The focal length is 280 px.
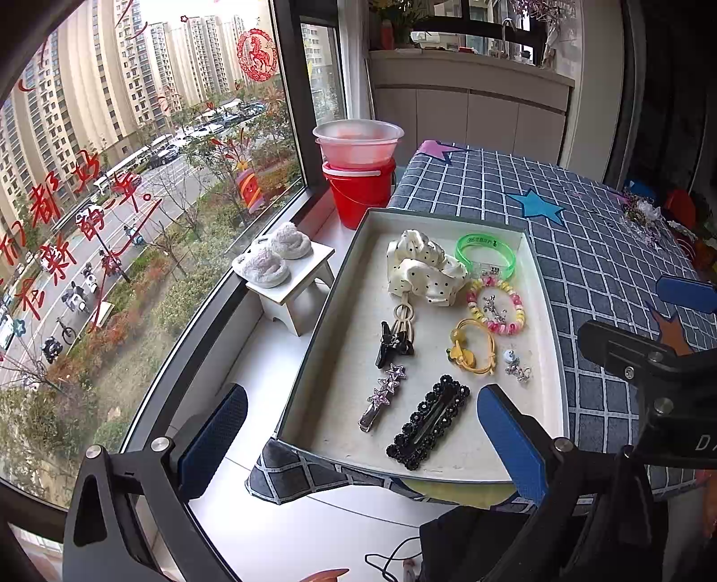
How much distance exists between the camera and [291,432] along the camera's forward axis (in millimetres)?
183

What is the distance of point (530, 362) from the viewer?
22.2 cm

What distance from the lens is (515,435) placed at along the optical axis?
0.243 feet

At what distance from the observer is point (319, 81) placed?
1.09m

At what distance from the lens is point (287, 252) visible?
89.3 centimetres

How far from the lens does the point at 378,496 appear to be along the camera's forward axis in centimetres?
60.1

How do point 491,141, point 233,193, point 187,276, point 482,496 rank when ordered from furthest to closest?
point 491,141, point 233,193, point 187,276, point 482,496

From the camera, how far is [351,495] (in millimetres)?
606

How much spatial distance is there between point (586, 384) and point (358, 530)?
25.61 inches

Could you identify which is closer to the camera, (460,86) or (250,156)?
(250,156)

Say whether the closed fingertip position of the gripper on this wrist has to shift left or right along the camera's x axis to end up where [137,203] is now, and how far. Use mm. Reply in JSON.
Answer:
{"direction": "left", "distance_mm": 588}

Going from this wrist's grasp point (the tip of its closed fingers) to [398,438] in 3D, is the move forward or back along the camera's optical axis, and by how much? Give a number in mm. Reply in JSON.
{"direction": "forward", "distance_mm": 57}

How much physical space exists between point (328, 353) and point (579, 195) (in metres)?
0.63

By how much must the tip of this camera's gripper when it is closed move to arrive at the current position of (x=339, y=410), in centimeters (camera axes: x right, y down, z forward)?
(-1.8, 4.9, 8.2)

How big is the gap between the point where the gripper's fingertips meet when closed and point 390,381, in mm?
95

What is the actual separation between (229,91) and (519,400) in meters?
1.12

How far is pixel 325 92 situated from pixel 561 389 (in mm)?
1630

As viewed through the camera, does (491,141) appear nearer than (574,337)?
No

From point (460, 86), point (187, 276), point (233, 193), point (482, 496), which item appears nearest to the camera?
point (482, 496)

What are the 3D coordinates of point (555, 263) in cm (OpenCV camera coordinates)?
(26.4, -5.8, 30.9)

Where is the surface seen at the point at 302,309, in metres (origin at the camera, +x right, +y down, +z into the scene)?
(-0.213, 0.010, 0.976)

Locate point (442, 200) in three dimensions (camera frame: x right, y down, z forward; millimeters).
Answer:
(133, -174, 419)

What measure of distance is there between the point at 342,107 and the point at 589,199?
1.46 meters

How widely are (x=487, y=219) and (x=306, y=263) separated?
65.1 cm

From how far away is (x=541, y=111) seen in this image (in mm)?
995

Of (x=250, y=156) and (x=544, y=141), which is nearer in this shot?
(x=250, y=156)

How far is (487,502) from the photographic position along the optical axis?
0.15 m
